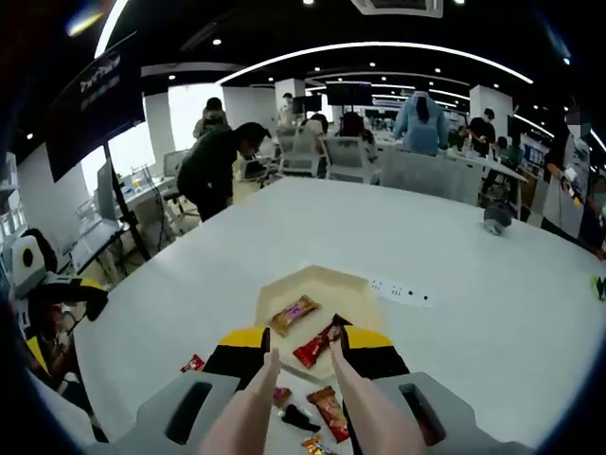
Along the optical axis, what's the offset from the cream container located at (357, 287) to the surface at (291, 148), in cm? Round it. Answer in JSON.
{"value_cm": 174}
How do the surface at (225, 319) and the white table located at (454, 246) compare, which is closer to the camera? Answer in JSON.
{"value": "surface at (225, 319)"}
How far does the surface at (365, 144) lie from the point of view of this shot, in cm? Round it. Answer in JSON.
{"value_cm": 146}
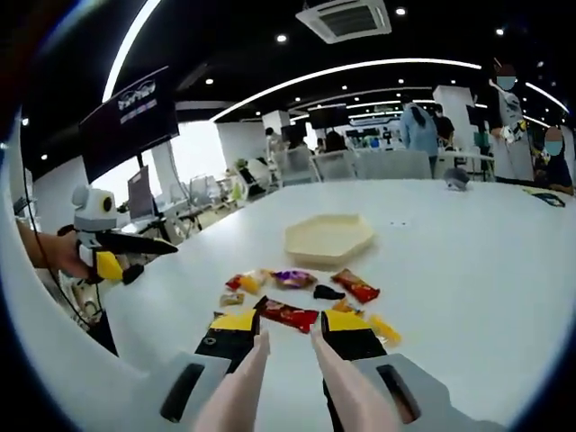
How do the surface at (352, 155) and the surface at (293, 284) compare, which is closer to the camera? Answer in JSON.
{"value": "surface at (293, 284)"}
How far does the surface at (183, 285) lie from the point of view of this shot, in cm? Round it. Answer in JSON.
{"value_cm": 37}
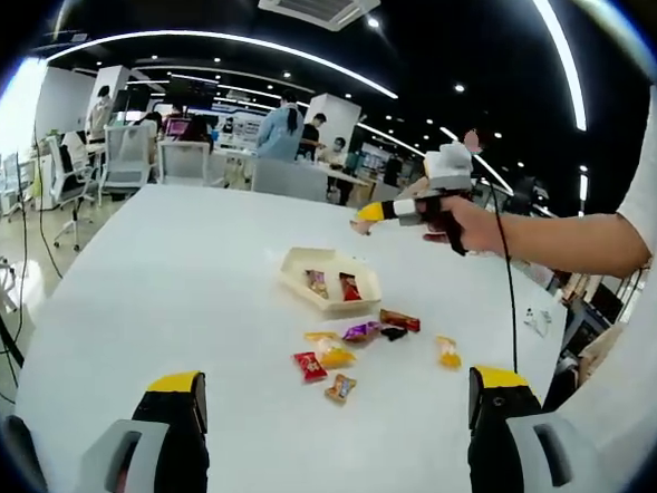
How do the surface at (405, 421) and the white table located at (171, 277) compare, which is closer to the camera? Answer in JSON.
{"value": "surface at (405, 421)"}
How far does the surface at (182, 146) lie from the point of view of this shot, in cm? Round it. Answer in JSON.
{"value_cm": 139}
